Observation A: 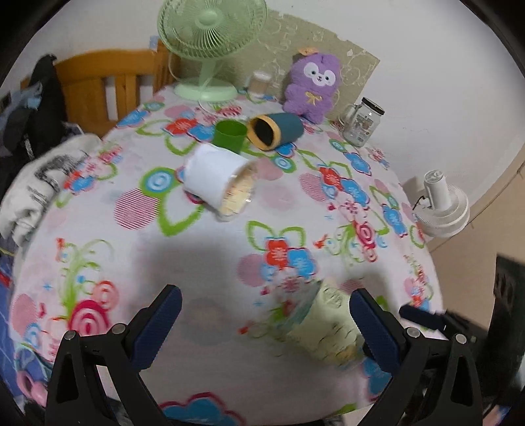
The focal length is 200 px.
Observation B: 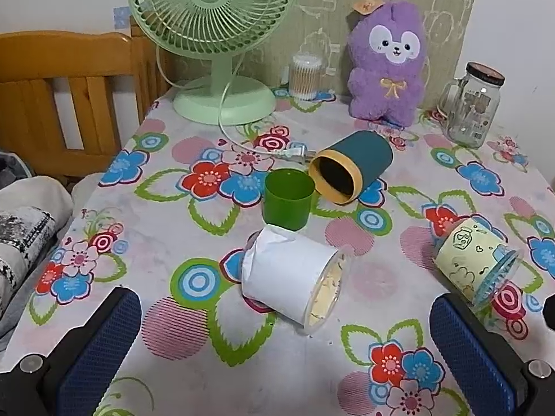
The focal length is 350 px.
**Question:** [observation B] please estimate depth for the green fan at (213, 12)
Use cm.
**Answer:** About 38.0 cm

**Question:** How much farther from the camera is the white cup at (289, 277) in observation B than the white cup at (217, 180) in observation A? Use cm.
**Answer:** 5.3 cm

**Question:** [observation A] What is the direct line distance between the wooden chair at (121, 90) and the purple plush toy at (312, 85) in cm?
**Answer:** About 61.8 cm

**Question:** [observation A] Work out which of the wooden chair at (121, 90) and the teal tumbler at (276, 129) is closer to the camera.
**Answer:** The teal tumbler

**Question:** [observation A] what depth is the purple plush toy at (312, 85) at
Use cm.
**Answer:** About 41.8 cm

